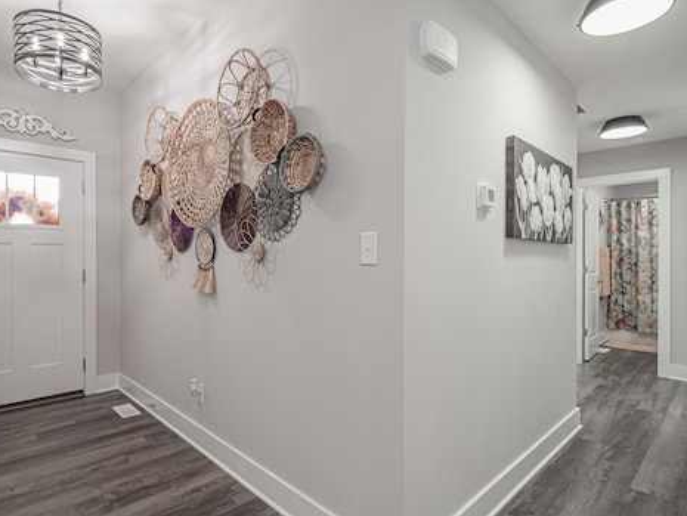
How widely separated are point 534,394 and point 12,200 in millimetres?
3875

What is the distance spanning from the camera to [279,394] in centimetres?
203

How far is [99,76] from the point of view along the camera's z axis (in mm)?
2205

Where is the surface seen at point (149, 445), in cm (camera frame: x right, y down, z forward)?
(-120, 116, 258)

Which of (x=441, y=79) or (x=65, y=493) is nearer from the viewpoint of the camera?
(x=441, y=79)

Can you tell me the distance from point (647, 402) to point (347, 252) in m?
3.44

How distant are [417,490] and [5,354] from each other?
10.6ft

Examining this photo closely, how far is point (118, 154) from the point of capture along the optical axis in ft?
12.0

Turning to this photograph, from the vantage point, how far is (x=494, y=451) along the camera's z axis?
2132 millimetres

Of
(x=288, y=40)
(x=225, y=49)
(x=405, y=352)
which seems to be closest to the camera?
(x=405, y=352)

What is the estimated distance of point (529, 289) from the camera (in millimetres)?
2475

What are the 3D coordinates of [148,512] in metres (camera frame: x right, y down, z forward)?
(-0.91, 1.18, 1.93)

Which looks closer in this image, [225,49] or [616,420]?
[225,49]

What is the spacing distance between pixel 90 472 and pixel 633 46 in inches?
152

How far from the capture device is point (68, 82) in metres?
2.39

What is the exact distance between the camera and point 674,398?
391 cm

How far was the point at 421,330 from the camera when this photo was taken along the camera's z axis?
5.37 ft

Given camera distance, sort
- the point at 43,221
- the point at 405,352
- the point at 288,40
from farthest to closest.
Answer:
1. the point at 43,221
2. the point at 288,40
3. the point at 405,352

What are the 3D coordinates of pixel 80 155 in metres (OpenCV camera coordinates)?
(-2.20, -0.85, 3.44)

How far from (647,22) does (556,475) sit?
2381 millimetres

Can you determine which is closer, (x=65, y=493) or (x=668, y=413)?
(x=65, y=493)

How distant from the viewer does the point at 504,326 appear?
2225 millimetres

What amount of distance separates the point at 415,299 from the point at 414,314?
0.18 feet
